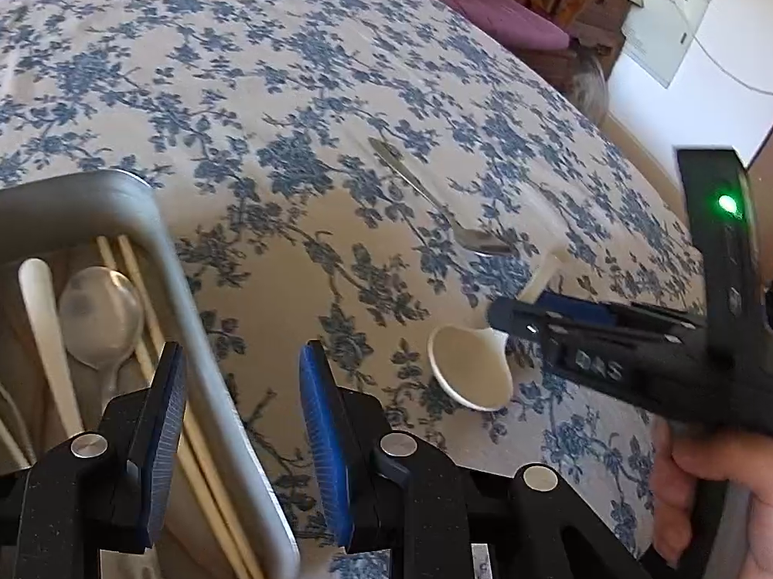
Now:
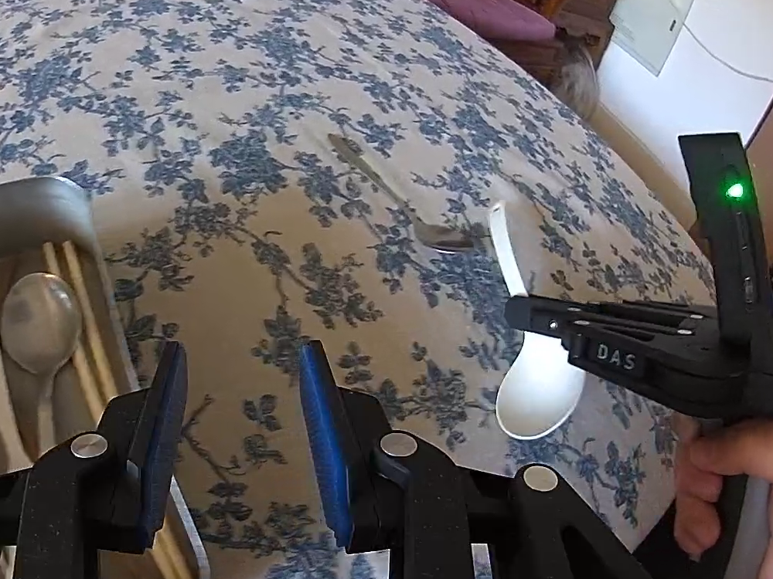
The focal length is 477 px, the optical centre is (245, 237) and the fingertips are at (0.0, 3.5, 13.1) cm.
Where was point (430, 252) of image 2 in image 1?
[470, 254]
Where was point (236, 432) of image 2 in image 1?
[299, 425]
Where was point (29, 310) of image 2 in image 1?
[90, 304]
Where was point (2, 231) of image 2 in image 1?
[54, 224]
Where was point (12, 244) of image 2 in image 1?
[64, 237]
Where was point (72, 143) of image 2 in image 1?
[118, 137]
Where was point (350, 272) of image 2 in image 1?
[398, 272]
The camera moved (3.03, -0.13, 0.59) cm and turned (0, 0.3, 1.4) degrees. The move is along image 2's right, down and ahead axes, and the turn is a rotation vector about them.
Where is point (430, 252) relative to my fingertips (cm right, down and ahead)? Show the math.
Match in image 1: (470, 254)
Lens distortion: too large to triangulate
Depth by eye: about 28.9 cm
Right of the camera: about 11.9 cm
Down from the camera: about 0.9 cm
Offset = (right, down, depth) - fingertips = (11.9, 0.9, 28.9) - (0.0, 3.5, 13.1) = (11.9, -2.6, 15.8) cm
Would the fingertips close on that exact spot? no
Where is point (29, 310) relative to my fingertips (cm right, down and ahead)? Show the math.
Match in image 1: (90, 304)
Lens distortion: too large to triangulate
Depth by eye: about 21.3 cm
Right of the camera: about -10.5 cm
Down from the camera: about 3.6 cm
Offset = (right, down, depth) - fingertips = (-10.5, 3.6, 21.3) - (0.0, 3.5, 13.1) = (-10.5, 0.1, 8.2) cm
Would the fingertips close on that exact spot? no
